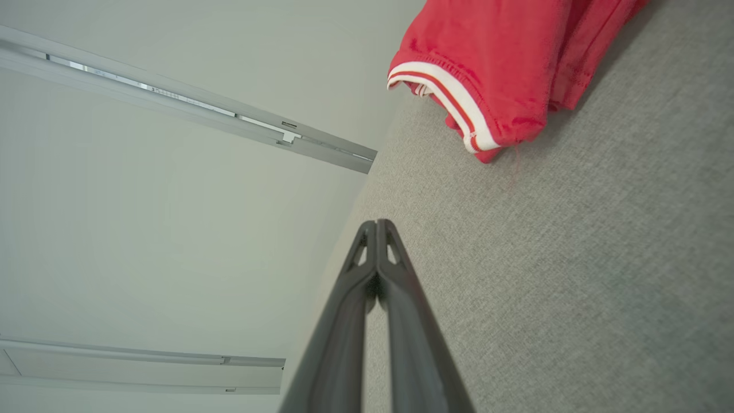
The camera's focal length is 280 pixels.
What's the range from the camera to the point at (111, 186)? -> approx. 25.1 inches
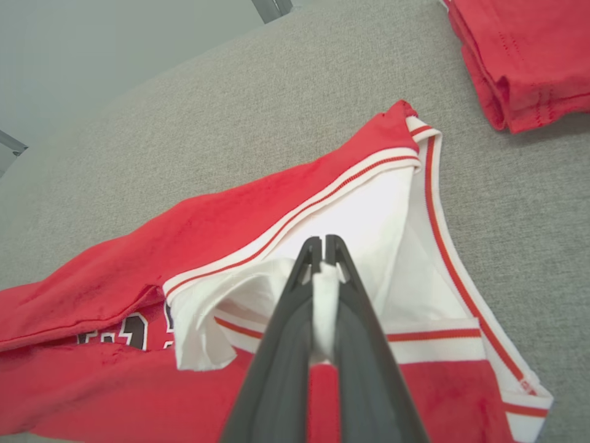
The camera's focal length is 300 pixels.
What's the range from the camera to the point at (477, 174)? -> approx. 6.3 inches
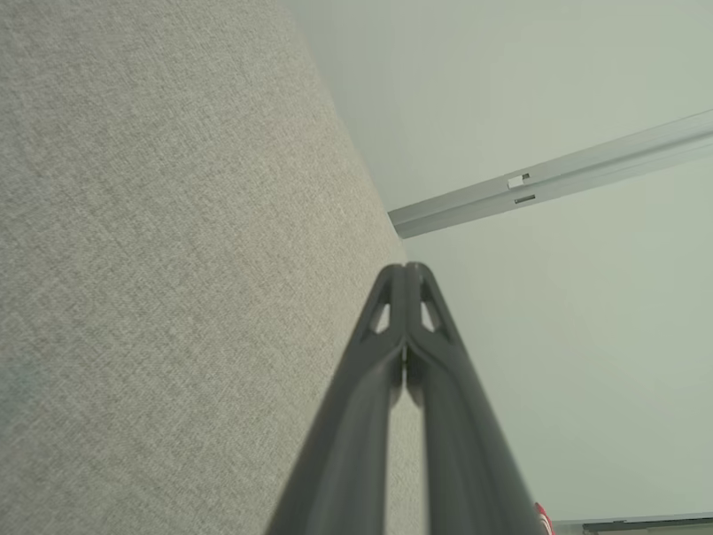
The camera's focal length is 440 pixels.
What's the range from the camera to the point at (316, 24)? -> approx. 24.5 inches
